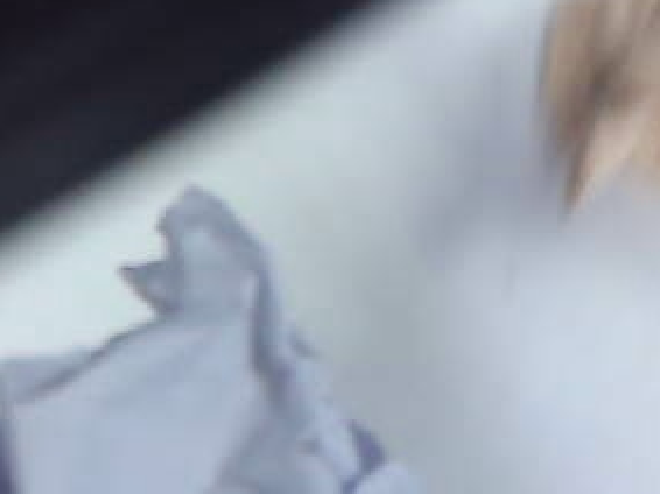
Input: Any idea how far pixel column 600, row 346 is from pixel column 218, row 131 in inches?
Output: about 4 inches
Input: Checking: how far is pixel column 511, row 371 from my camera right now in inches?
Output: about 9 inches
Input: In three-dimensional space, how far apart are pixel column 511, row 371 and pixel column 309, row 10 in inches?
Output: about 3 inches
Input: Camera distance of pixel column 572, row 320 in inches?
Output: about 9 inches
Input: What distance is there between pixel column 572, row 320 and pixel column 637, row 413 in inches?
Output: about 1 inch
Input: Estimate how far from the lens pixel column 637, row 413 is. Measure in inches.
Output: about 9 inches
